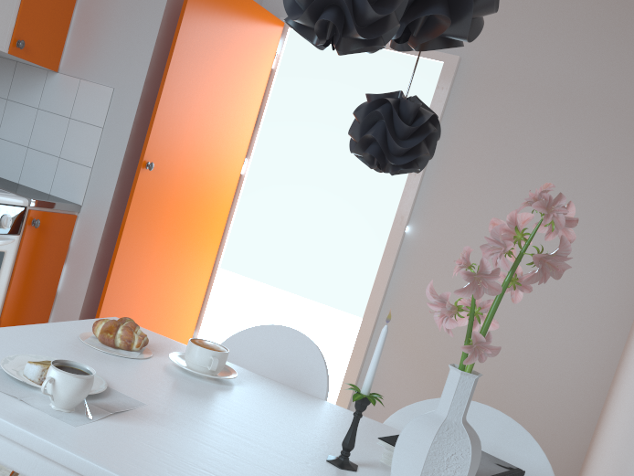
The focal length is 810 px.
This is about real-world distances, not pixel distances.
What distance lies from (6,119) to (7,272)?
89 cm

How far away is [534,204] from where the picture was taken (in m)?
1.33

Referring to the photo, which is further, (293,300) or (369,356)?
(293,300)

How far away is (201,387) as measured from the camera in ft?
5.43

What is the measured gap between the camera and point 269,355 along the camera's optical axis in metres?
2.12

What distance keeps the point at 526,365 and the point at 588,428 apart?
1.28ft

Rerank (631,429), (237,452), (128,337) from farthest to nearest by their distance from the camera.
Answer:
1. (631,429)
2. (128,337)
3. (237,452)

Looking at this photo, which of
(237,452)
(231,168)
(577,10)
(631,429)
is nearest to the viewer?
(237,452)

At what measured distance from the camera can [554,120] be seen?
3.92m

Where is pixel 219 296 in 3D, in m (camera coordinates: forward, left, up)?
(14.71, 1.78, -1.07)

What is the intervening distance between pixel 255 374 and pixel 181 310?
7.70 feet

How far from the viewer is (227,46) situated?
12.7ft

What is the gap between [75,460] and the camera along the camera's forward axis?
112 centimetres

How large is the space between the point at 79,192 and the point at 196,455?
2.59 m

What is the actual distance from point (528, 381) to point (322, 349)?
892 cm

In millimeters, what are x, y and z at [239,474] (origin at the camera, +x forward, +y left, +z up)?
(1248, 120, -370)

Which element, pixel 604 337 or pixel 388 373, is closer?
pixel 604 337

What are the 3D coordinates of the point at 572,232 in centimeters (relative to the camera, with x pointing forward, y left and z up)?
(137, -42, 1)

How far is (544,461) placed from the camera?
1803 mm

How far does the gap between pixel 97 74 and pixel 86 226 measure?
69 cm

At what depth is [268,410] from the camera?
165cm

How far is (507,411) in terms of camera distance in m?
3.92

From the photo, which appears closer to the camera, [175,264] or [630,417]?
[630,417]
